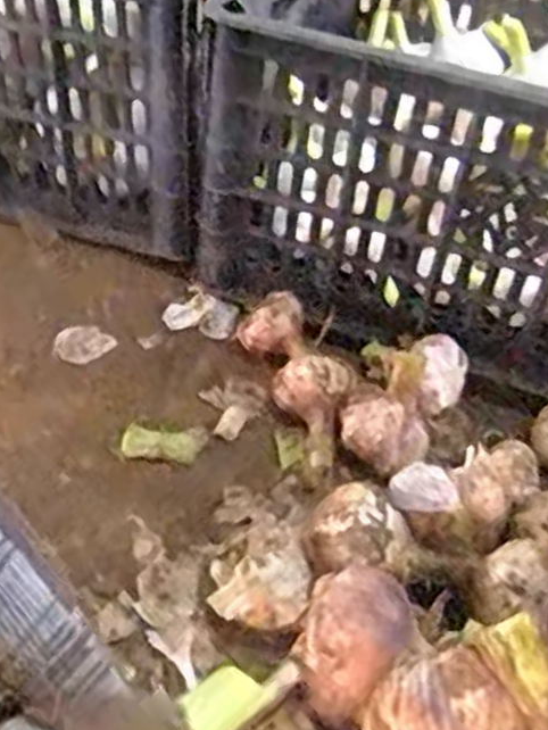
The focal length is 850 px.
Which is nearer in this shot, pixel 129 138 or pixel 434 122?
pixel 434 122

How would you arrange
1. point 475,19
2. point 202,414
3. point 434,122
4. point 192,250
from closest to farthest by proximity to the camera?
point 434,122 < point 202,414 < point 192,250 < point 475,19

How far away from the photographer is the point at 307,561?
0.450 meters

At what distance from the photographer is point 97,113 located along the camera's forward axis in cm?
60.0

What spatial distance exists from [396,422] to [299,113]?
206mm

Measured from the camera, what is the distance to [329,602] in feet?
1.292

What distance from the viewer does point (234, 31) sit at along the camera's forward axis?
50.4 cm

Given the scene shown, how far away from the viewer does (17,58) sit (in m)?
0.594

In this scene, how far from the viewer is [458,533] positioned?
18.39 inches

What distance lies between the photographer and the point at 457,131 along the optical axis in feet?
1.664

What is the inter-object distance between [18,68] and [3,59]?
0.042 ft

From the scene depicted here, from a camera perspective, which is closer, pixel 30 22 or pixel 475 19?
pixel 30 22

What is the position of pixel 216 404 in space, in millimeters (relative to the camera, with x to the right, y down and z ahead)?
(-39, 26, 574)

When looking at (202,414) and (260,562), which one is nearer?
(260,562)

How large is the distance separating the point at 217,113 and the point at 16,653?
1.348ft

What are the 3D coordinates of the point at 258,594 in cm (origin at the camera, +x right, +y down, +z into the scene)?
(-0.8, 11.5, 43.9)

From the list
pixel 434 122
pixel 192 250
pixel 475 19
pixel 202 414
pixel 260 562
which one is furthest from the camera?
pixel 475 19

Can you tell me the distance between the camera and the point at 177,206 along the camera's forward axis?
0.618 m

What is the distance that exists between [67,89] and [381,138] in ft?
0.772

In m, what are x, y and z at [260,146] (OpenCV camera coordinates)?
(-0.009, -0.147, 0.558)

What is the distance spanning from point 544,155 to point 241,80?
0.192m

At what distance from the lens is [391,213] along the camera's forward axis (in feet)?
1.853

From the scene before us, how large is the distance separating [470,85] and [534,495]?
23.7 cm
